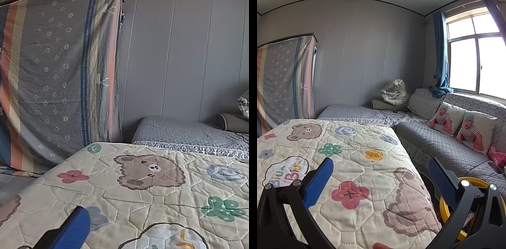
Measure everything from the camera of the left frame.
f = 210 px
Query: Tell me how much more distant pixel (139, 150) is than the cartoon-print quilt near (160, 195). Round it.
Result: Around 0.3 m.
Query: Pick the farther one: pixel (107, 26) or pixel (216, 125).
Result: Pixel (216, 125).
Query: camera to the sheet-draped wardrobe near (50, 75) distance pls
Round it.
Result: Around 1.7 m.
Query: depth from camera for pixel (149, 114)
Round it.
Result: Around 2.2 m.
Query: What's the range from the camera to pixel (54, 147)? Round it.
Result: Around 1.8 m.
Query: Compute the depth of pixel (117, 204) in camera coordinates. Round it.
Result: Around 0.4 m.
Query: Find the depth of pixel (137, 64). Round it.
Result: Around 2.1 m.
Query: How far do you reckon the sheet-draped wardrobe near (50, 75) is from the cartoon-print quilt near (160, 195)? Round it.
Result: Around 1.6 m.
